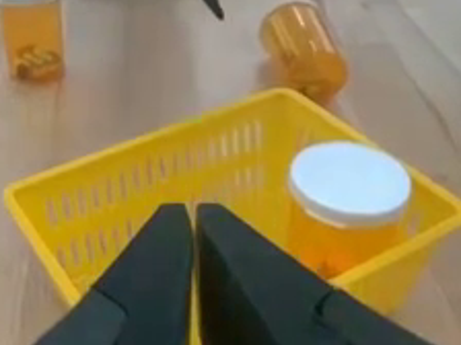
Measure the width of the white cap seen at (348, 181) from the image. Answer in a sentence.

My estimate is 46 mm.

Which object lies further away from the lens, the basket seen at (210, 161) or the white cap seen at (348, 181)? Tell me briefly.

Probably the basket.

